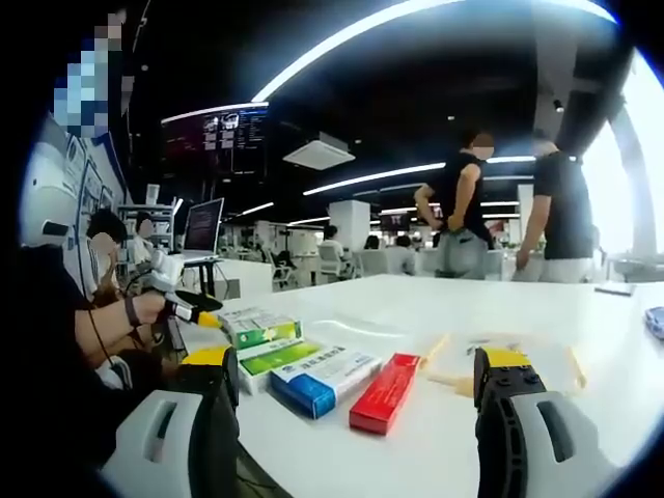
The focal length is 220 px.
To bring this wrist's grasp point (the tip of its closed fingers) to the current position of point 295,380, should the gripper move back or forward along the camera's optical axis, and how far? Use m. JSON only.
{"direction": "forward", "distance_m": 0.082}

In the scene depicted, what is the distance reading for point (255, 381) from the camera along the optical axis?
212mm

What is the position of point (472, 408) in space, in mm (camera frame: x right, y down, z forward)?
(139, 175, 170)

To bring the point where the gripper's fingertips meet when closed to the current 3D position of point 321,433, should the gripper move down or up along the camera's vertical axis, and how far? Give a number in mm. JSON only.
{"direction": "down", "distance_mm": 119}

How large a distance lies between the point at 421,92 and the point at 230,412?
3124mm

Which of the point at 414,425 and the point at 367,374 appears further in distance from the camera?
the point at 367,374

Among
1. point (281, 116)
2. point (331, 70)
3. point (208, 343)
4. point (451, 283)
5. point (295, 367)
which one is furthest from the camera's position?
point (281, 116)

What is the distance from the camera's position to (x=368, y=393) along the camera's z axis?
196 millimetres

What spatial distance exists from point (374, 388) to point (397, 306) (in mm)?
450

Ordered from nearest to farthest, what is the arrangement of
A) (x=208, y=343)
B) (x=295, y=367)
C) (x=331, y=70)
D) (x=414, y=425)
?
(x=414, y=425) < (x=295, y=367) < (x=208, y=343) < (x=331, y=70)

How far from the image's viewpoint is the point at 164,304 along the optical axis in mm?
311

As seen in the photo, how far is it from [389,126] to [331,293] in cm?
309.9

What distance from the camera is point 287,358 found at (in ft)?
0.85

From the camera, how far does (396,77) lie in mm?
1940

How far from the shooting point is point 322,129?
3098mm

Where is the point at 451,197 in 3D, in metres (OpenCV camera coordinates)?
(0.593, -0.315, 1.138)

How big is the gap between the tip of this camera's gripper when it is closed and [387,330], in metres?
0.35

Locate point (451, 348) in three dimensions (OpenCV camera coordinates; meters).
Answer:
(0.177, 0.165, 0.321)

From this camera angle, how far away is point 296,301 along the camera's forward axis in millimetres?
698

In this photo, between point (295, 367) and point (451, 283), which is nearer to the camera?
point (295, 367)

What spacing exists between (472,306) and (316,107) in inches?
120.82

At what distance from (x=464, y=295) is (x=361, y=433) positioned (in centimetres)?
71.9

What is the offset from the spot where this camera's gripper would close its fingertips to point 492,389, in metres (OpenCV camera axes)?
(0.045, -0.002, -0.068)

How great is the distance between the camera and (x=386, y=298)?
75.2cm

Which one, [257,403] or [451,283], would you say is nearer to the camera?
[257,403]

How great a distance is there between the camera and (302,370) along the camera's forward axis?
0.762 ft

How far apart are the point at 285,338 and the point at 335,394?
0.16 meters
